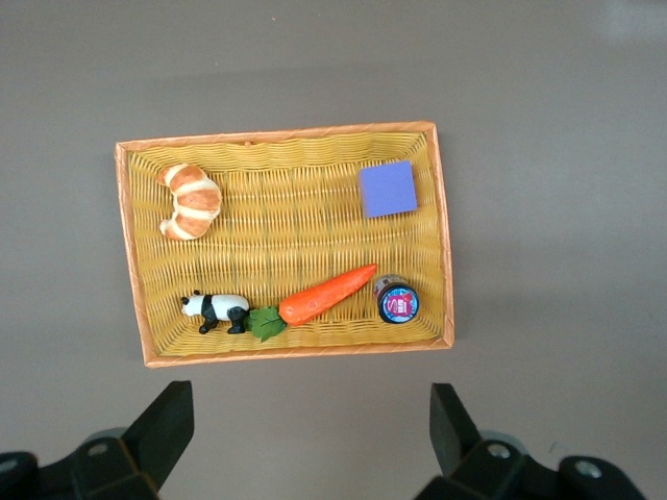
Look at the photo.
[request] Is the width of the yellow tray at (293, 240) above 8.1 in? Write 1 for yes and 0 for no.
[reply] 1
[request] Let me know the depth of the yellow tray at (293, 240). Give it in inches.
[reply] 21.8 in
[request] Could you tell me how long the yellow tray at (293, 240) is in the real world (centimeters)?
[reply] 39.4 cm
